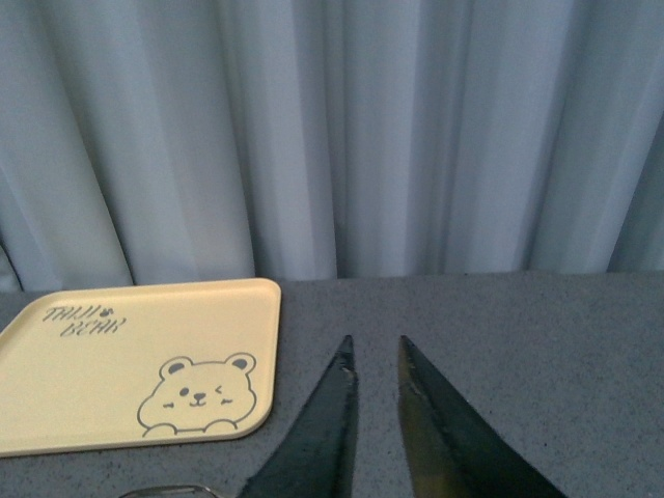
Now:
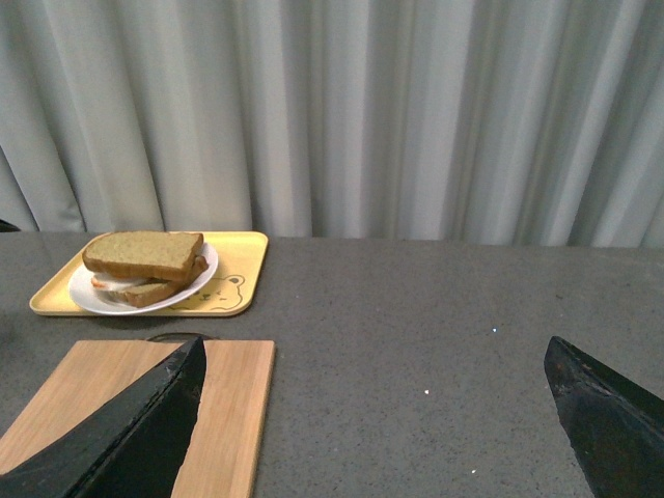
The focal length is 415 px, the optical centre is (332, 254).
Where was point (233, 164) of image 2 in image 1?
[225, 186]
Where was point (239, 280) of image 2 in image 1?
[247, 363]
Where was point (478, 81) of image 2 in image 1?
[574, 48]
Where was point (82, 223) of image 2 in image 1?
[15, 279]
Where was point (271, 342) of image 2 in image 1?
out of view
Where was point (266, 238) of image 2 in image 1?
[278, 287]
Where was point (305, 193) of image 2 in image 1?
[327, 220]
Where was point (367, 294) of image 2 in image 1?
[445, 373]
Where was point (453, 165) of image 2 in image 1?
[535, 170]
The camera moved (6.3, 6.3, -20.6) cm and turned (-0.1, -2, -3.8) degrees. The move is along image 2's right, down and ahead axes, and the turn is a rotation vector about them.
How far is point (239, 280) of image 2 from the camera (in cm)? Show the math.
In image 1: (247, 363)
Lens distortion: small
With the camera's turn undone = (247, 363) rotated by (0.1, 2, 3.8) degrees = (255, 356)
Disparity in y = 356 - 280 = 76 px
Pixels from centre = 356 - 254 = 102 px
Depth = (focal length * move down - pixels from centre * move ahead) / disparity = (415 * 6.3 - 102 * (-20.6)) / 76 = (2614.5 - (-2101.2)) / 76 = 4715.7 / 76 = 62.0 cm
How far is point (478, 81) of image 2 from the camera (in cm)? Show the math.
In image 1: (574, 48)
Lens distortion: small
With the camera's turn undone = (574, 48) rotated by (0.1, 2, 3.8) degrees = (608, 60)
Disparity in x = 608 - 478 = 130 px
Pixels from centre = 608 - 332 = 276 px
Depth = (focal length * move right - pixels from centre * move ahead) / disparity = (415 * 6.3 - 276 * (-20.6)) / 130 = (2614.5 - (-5685.6)) / 130 = 8300.1 / 130 = 63.8 cm
